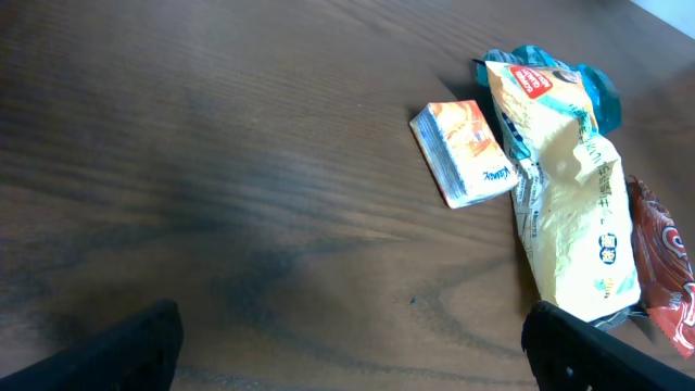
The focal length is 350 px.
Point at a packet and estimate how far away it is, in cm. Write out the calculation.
Location: (474, 173)
Edge pixels: (441, 103), (486, 199)
Apparent span = √((486 − 441)² + (199 − 103)²) = 106 px
Actual span ≈ 7.3 cm
Distance from the camera = focal length × actual span / apparent span = 350 × 7.3 / 106 = 24.1 cm
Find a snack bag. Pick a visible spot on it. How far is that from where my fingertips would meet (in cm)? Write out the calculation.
Where the fingertips would meet: at (346, 321), depth ≈ 9.5 cm
Snack bag: at (570, 193), depth ≈ 24.2 cm
Forward = object depth − fingertip depth = 24.2 − 9.5 = 14.7 cm
Right of the fingertips ≈ 15.4 cm
Down from the fingertips ≈ -3.5 cm
Straight-line distance = √(forward² + right² + down²) = √(14.7² + 15.4² + (-3.5)²) = 21.6 cm
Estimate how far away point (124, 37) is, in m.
0.190
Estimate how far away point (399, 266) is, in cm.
21.0
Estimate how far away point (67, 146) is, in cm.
15.8
